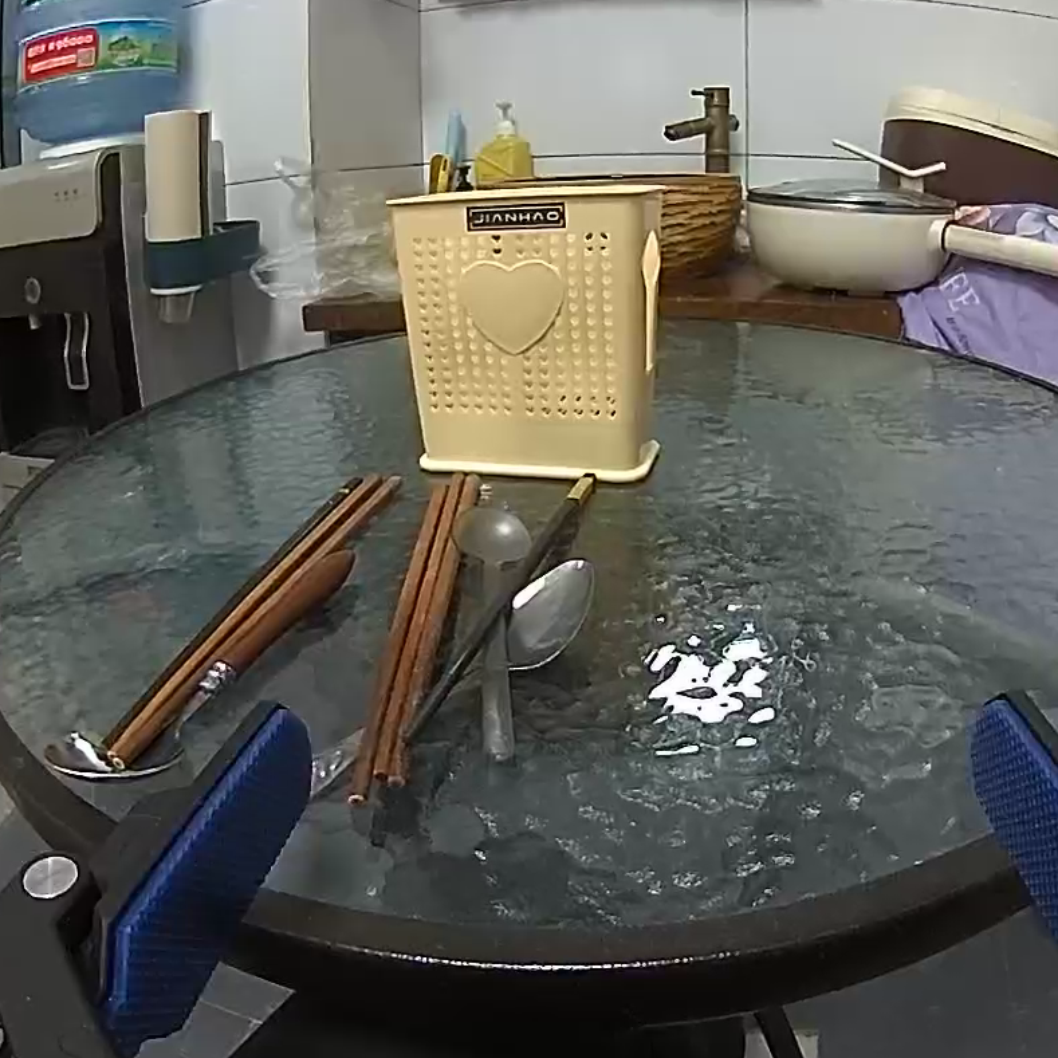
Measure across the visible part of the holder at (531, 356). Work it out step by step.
Actual size ≈ 13.8 cm
Edges: (406, 335), (657, 335)
Size in pixels = 657 - 406 = 251 px
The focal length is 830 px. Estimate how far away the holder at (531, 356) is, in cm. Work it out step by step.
Depth = focal length · actual size / size in pixels = 830 · 13.8 / 251 = 45.6 cm
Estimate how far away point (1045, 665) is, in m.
0.278
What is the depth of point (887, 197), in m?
0.984
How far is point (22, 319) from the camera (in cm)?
91.0
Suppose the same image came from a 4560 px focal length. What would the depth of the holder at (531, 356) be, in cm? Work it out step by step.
Depth = focal length · actual size / size in pixels = 4560 · 13.8 / 251 = 250.7 cm
